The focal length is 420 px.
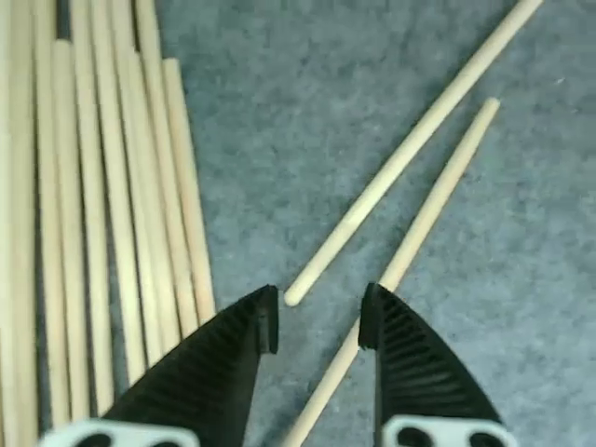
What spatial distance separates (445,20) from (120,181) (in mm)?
116

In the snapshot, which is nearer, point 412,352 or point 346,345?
point 412,352

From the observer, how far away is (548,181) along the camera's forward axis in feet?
0.466

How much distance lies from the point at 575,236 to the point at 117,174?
15.6cm

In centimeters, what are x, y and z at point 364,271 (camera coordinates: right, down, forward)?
(1.9, 1.7, 14.5)

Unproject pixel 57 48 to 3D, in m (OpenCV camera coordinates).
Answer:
(-0.078, -0.054, 0.130)

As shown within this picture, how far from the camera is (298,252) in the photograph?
0.472 feet

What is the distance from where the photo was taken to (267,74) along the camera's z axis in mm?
134

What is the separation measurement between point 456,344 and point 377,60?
0.333 ft

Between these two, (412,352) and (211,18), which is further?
(211,18)

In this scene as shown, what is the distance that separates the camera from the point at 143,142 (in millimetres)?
135

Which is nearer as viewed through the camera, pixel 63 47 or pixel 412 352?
pixel 412 352

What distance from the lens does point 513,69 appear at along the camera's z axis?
0.136 m

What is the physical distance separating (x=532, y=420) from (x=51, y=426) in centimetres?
17.8

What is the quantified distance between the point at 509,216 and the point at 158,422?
123 mm

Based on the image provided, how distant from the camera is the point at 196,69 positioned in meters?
0.133

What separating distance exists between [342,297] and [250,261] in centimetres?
3.5

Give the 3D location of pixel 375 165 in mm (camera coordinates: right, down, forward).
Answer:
(22, -20, 140)

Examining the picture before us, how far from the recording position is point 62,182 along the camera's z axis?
137 millimetres

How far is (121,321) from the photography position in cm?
14.7

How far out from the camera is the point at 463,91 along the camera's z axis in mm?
134
